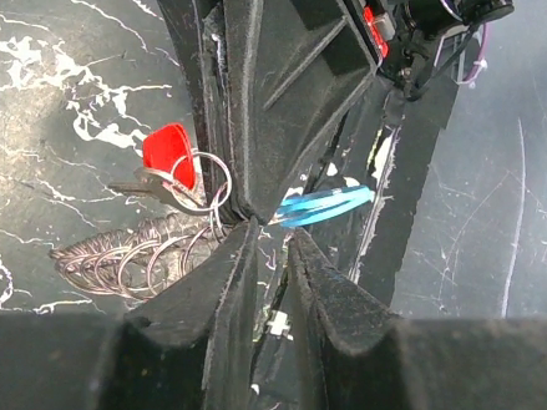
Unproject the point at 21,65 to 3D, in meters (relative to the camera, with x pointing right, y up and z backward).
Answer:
(-0.202, 0.112, -0.384)

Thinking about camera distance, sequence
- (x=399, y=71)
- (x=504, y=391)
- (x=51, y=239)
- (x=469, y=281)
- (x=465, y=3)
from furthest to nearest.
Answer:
(x=469, y=281), (x=399, y=71), (x=465, y=3), (x=51, y=239), (x=504, y=391)

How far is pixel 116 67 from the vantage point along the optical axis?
16.34 inches

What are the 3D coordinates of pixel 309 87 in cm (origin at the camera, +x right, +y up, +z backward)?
(1.3, 4.2, -17.2)

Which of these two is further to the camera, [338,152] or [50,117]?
[338,152]

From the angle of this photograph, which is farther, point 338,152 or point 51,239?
point 338,152

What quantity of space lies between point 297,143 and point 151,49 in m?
0.313

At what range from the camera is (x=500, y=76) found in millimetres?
619

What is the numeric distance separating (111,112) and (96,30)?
73 millimetres

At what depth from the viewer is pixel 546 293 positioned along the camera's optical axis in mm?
622

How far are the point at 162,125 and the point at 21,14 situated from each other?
143mm

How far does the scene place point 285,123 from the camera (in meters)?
0.161

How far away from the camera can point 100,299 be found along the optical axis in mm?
398

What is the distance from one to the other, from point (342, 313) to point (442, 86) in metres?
0.550

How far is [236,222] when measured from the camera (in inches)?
5.95

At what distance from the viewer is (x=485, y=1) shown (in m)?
0.451

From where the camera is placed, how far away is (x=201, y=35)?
0.517ft

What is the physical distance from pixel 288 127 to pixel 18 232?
297 millimetres

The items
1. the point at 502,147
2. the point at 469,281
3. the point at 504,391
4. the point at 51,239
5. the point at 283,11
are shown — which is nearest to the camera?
the point at 504,391

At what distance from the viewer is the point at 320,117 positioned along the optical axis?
0.173m

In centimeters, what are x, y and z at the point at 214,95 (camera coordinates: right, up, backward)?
(-1.9, 3.5, -15.4)

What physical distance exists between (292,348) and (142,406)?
17.42 inches

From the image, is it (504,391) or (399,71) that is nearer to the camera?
(504,391)
